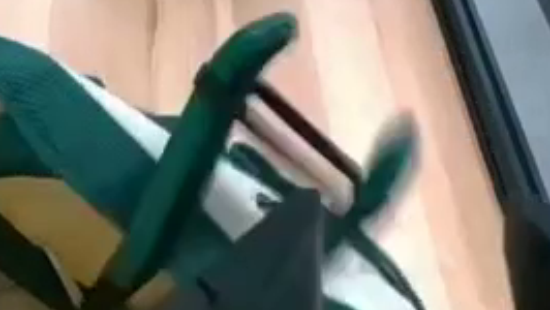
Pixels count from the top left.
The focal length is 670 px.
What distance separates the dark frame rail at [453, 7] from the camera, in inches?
16.9 in.
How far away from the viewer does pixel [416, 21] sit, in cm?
43.3 cm.
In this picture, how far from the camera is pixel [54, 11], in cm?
34.1 cm.
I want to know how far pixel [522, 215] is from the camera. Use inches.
3.8 in.
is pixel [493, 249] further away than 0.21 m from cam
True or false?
True.
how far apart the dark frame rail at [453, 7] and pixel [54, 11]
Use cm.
24.4 cm.
